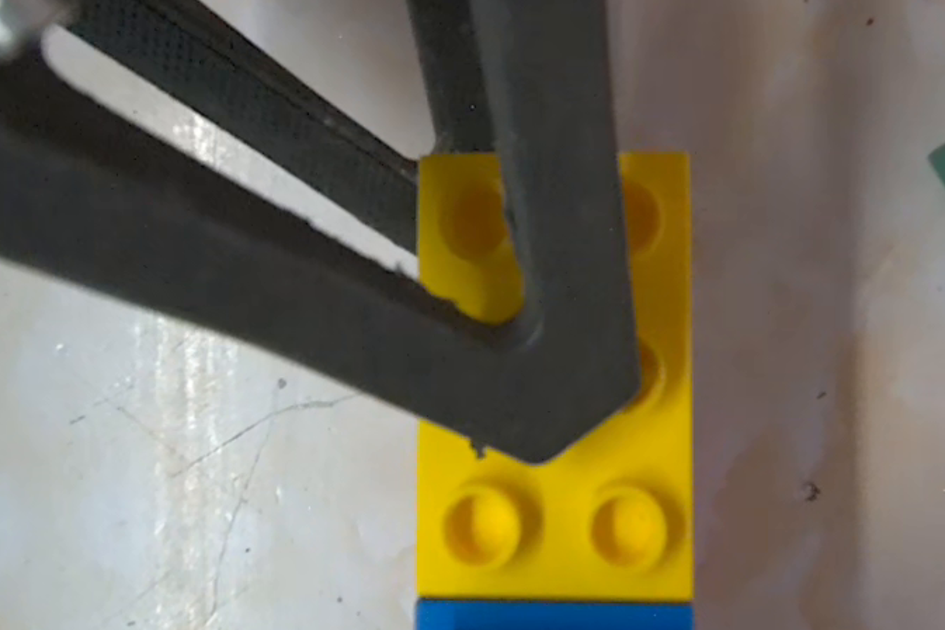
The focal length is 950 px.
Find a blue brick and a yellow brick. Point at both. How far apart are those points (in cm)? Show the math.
Blue brick: pixel (462, 623), depth ~ 10.4 cm
Yellow brick: pixel (575, 524), depth ~ 10.5 cm
Gap across the image ~ 1.6 cm
Depth gap = 10.5 - 10.4 = 0.1 cm
Total distance = sqrt(gap across the image**2 + depth gap**2) = sqrt(1.6**2 + 0.1**2) = 1.6 cm
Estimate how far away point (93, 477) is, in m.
0.169
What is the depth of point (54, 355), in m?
0.171
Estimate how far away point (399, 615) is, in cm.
16.4
